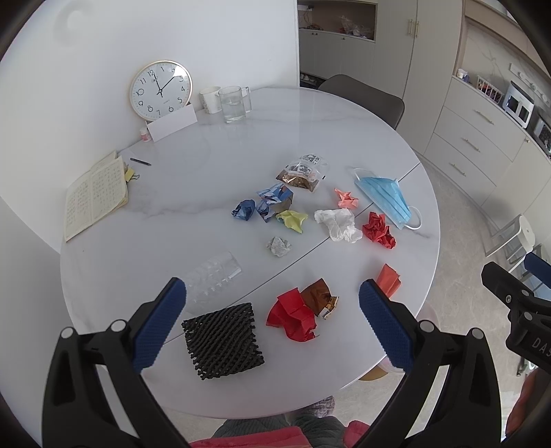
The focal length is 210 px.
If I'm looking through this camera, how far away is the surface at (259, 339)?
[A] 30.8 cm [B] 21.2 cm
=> [A] 30.8 cm
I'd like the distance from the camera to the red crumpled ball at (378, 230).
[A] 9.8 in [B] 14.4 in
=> [B] 14.4 in
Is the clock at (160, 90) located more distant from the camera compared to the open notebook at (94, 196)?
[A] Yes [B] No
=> [A] Yes
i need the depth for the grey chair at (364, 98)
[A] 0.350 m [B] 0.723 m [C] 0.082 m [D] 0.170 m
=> [B] 0.723 m
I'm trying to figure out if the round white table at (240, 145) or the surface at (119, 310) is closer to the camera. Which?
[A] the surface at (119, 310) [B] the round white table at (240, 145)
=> [A] the surface at (119, 310)
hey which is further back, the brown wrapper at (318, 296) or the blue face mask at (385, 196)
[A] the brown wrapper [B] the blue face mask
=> [B] the blue face mask
